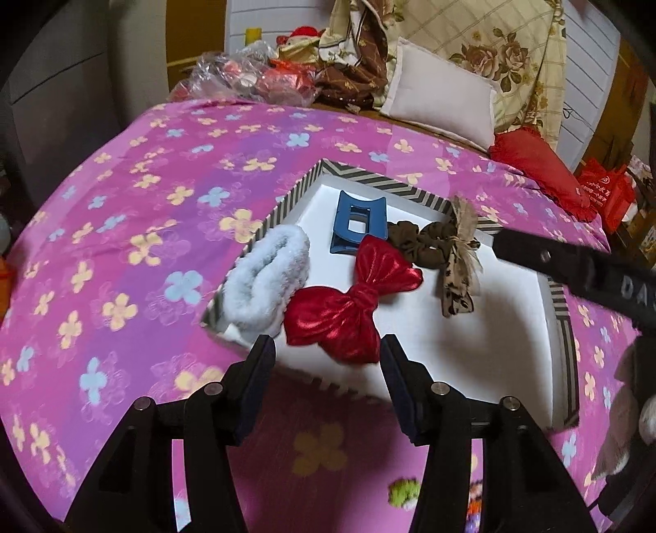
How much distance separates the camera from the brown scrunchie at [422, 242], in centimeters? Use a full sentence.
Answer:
The camera sees the brown scrunchie at [422, 242] at a depth of 23.4 cm.
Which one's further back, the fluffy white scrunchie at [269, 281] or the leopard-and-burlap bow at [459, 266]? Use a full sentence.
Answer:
As for the fluffy white scrunchie at [269, 281] and the leopard-and-burlap bow at [459, 266], the farther away is the leopard-and-burlap bow.
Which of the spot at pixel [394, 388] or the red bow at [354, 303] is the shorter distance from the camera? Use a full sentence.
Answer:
In the comparison between the spot at pixel [394, 388] and the red bow at [354, 303], the closer to the camera is the spot at pixel [394, 388].
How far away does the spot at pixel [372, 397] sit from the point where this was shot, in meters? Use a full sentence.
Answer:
The estimated depth of the spot at pixel [372, 397] from the camera is 0.163 m.
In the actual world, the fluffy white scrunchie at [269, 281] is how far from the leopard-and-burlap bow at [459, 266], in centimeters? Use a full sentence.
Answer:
As the crow flies, the fluffy white scrunchie at [269, 281] to the leopard-and-burlap bow at [459, 266] is 16.1 cm.
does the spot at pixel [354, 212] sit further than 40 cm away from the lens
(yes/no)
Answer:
No.
